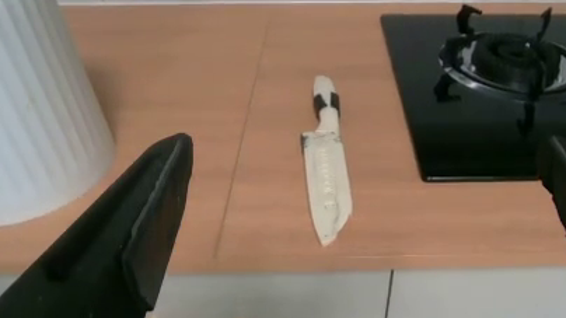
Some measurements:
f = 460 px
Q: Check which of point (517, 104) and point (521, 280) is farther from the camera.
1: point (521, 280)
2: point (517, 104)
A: 2
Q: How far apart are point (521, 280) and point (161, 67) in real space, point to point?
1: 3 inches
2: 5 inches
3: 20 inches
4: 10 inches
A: 3
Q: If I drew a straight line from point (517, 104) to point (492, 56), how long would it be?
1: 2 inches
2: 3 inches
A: 2
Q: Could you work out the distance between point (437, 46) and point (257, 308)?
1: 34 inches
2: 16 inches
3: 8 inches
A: 2
